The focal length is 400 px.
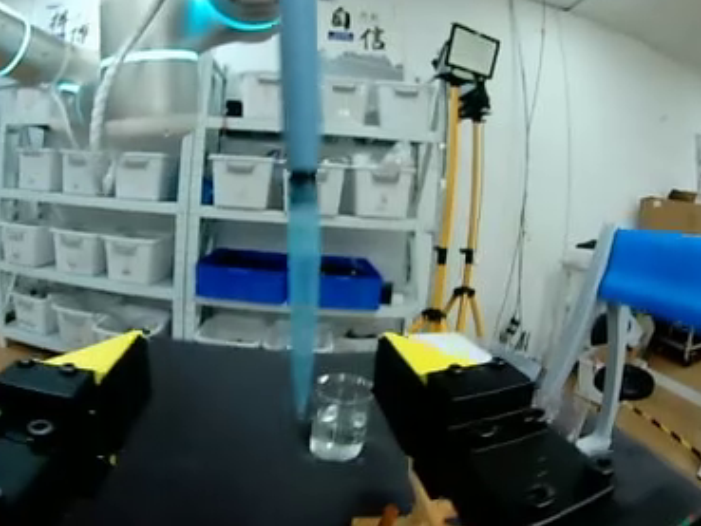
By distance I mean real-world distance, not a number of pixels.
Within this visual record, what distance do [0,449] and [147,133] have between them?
0.324 meters

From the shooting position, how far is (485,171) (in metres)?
2.434

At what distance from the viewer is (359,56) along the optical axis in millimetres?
2220

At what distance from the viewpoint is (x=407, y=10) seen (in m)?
2.223

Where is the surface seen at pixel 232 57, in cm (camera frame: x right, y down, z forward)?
(-68.2, -123.4, 211.4)

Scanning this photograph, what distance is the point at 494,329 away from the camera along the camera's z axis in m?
2.609

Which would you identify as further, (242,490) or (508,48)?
(508,48)

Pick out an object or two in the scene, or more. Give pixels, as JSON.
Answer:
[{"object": "beaker", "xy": [337, 416]}]

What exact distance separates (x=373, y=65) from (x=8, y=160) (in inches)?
94.29

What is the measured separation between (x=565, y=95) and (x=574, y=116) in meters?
0.167

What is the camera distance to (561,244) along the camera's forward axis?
262.3 centimetres

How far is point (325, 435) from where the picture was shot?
0.399 metres

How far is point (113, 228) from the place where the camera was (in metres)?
2.130

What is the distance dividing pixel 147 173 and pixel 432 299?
1477 millimetres

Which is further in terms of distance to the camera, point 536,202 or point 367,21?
point 536,202

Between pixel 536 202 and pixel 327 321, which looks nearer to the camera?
pixel 327 321

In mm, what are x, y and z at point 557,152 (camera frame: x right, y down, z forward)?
(1518, -696, 2525)

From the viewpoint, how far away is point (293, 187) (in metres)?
0.097
